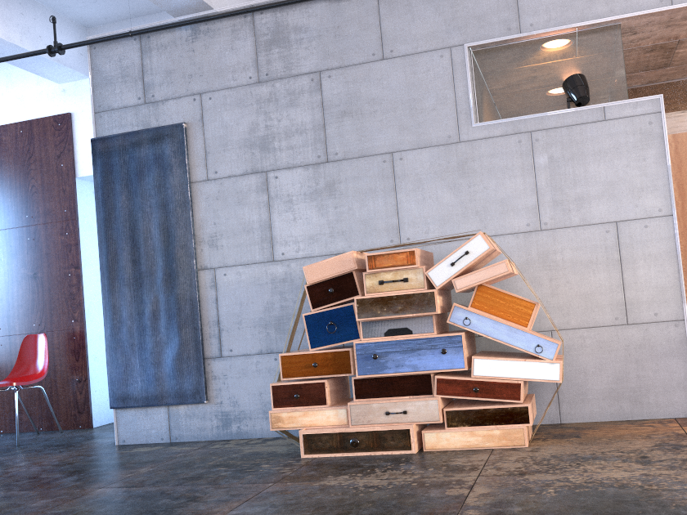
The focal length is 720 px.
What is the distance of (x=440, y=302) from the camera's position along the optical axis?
4.46m

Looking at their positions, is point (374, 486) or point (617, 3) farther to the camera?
point (617, 3)

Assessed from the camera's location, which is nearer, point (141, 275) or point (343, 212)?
point (343, 212)

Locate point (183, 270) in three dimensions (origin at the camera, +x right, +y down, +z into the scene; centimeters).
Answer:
(-125, 10, 576)

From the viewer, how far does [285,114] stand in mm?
5597

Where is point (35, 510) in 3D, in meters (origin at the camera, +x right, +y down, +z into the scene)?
(-1.61, 1.33, 3.86)

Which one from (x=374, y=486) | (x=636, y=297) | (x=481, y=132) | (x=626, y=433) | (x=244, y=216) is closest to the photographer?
(x=374, y=486)

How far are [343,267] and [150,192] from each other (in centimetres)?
207

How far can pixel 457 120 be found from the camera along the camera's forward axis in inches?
204

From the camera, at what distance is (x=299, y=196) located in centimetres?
553

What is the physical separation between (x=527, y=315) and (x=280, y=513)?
190 centimetres

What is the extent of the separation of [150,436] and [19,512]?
1991 millimetres

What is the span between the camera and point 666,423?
14.7 feet

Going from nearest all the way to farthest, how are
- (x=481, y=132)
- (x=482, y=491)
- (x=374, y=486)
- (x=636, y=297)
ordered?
(x=482, y=491)
(x=374, y=486)
(x=636, y=297)
(x=481, y=132)

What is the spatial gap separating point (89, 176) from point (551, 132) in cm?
469

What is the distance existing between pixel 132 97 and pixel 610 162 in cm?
378

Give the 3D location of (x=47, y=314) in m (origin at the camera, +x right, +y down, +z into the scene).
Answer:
(-2.96, 0.57, 7.41)

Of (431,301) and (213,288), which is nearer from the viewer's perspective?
(431,301)

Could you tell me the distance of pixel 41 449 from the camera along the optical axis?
6.11 metres

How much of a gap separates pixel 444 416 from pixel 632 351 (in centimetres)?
141

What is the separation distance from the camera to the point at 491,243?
4.51 m

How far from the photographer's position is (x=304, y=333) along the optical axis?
546 cm

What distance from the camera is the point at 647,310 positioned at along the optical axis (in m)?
4.71
